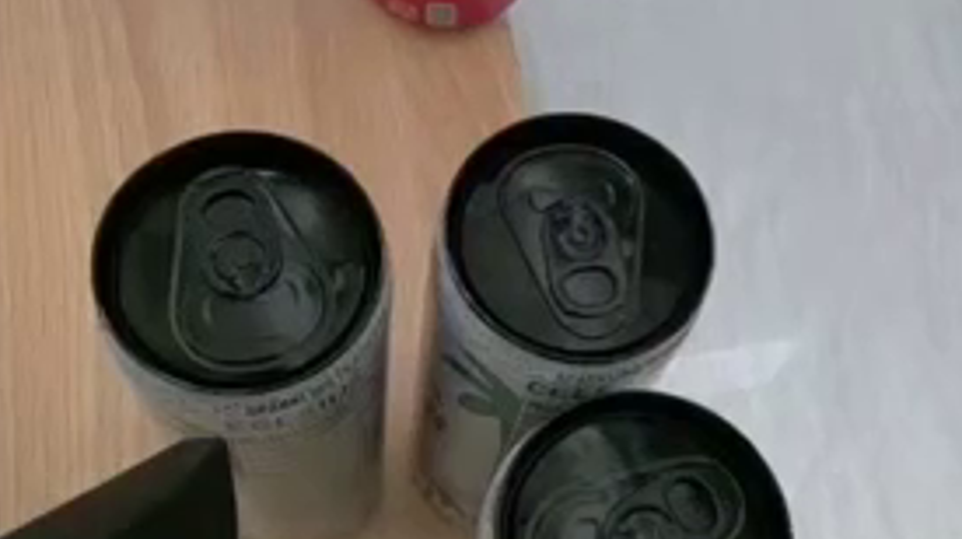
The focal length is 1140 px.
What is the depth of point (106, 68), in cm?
40.2
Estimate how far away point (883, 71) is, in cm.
49.9
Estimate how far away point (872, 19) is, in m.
0.510
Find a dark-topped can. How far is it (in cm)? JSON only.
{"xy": [634, 533], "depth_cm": 20.3}
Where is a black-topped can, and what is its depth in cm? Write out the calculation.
Position in the image: (236, 243)
Endpoints: (117, 344), (386, 344)
Span in the image = 386 - 117 = 269 px
Real span: about 5.2 cm
Distance = focal length * real span / span in the image = 1140 * 5.2 / 269 = 22.0 cm
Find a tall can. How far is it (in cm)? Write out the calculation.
Position in the image: (578, 232)
Endpoints: (436, 310), (683, 335)
Span in the image = sqrt((683 - 436)^2 + (335 - 310)^2) = 248 px
Real span: about 4.9 cm
Distance = focal length * real span / span in the image = 1140 * 4.9 / 248 = 22.5 cm
